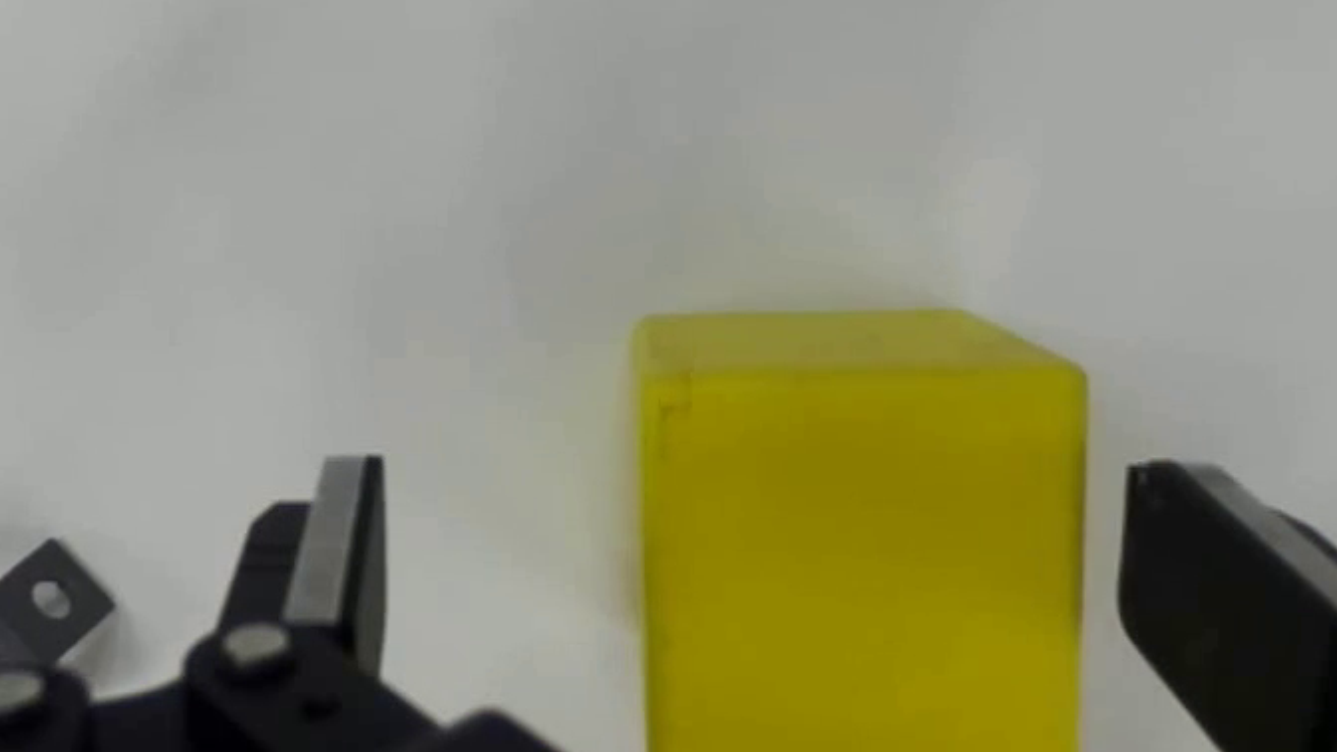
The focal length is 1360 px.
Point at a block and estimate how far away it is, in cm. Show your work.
Pixel: (862, 569)
Opposite edges: (640, 552), (1084, 545)
Apparent size = sqrt((1084 - 640)^2 + (552 - 545)^2) = 444 px
Actual size ≈ 5.0 cm
Distance from the camera = focal length * actual size / apparent size = 1360 * 5.0 / 444 = 15.3 cm
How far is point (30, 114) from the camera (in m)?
0.207
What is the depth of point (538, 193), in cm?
20.2
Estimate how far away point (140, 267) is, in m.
0.209
